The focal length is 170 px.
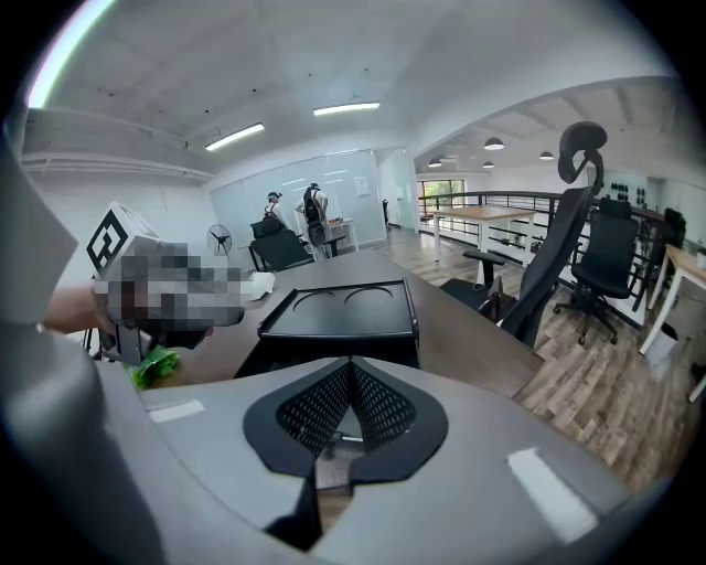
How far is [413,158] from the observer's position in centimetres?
326.7

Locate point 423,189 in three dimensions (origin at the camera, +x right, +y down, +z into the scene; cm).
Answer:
(190.5, -243.5, 412.6)

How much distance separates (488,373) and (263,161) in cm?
432.5

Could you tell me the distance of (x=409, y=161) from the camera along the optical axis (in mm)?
3302

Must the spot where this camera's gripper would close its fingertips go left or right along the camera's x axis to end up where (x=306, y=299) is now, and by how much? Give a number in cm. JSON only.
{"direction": "left", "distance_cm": 9.0}

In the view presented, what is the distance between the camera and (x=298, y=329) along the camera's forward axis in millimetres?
240

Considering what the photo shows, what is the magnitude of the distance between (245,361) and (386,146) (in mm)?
4274

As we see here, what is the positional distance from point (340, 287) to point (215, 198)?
181.13 inches

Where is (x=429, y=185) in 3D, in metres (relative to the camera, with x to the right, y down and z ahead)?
(2.096, -2.536, 4.077)

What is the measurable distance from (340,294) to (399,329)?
147 mm

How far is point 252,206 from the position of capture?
10.551ft

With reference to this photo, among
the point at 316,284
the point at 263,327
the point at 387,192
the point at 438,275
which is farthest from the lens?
the point at 387,192

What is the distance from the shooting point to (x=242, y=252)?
3.526m

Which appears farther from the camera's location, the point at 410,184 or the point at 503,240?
the point at 410,184

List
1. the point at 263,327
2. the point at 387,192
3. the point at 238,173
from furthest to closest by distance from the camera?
the point at 387,192, the point at 238,173, the point at 263,327

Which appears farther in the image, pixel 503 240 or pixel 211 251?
pixel 211 251

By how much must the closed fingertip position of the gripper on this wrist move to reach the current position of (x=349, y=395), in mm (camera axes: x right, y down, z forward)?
(4, 27, -9)

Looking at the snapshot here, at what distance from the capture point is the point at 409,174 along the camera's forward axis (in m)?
3.448

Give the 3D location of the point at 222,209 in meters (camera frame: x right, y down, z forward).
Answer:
(-3.086, -1.588, 3.140)

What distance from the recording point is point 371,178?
10.968 feet

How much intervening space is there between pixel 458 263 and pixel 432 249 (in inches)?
28.14

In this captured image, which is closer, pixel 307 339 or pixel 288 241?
pixel 307 339

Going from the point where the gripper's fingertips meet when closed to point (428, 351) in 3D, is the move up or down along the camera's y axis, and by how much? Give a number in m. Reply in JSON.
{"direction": "down", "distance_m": 0.063}

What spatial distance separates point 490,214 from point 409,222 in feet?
9.537

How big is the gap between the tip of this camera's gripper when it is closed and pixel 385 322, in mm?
122

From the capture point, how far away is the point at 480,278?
4.667ft

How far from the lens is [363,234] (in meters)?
3.705
